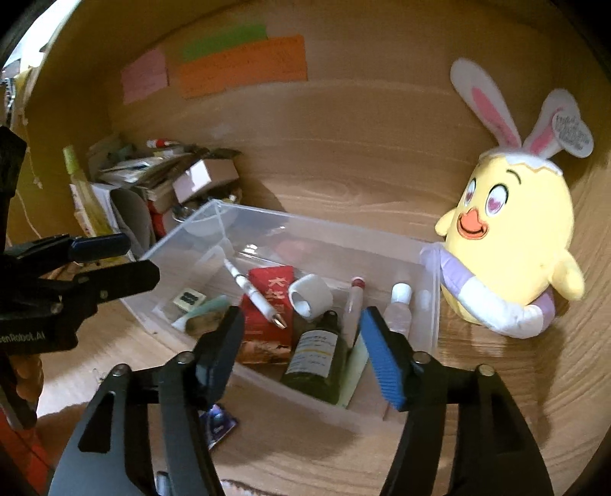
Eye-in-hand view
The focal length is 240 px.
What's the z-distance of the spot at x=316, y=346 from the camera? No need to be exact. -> around 6 inches
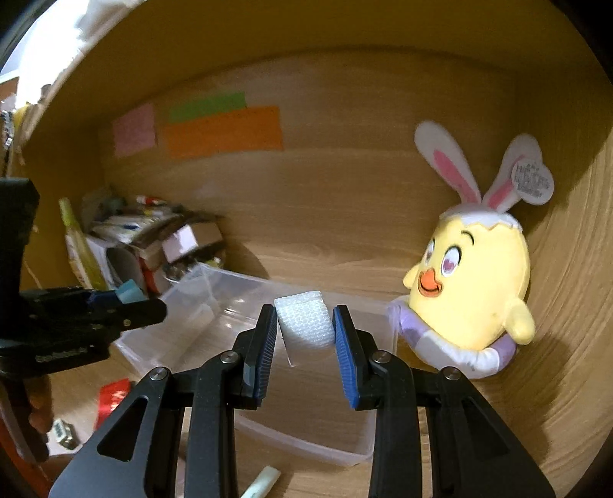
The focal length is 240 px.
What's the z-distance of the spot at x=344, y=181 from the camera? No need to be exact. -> around 12 inches
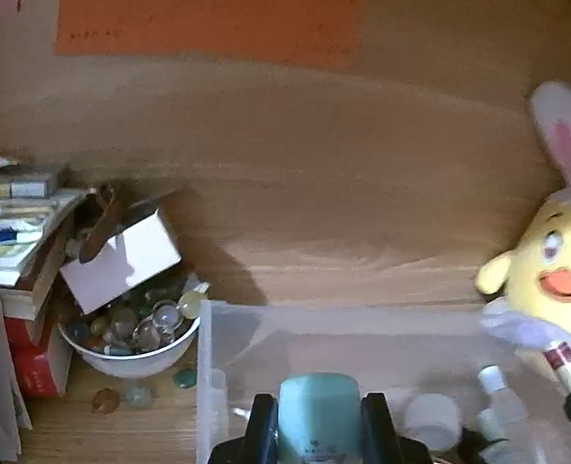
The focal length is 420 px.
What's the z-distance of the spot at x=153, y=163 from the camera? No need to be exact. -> around 11 inches
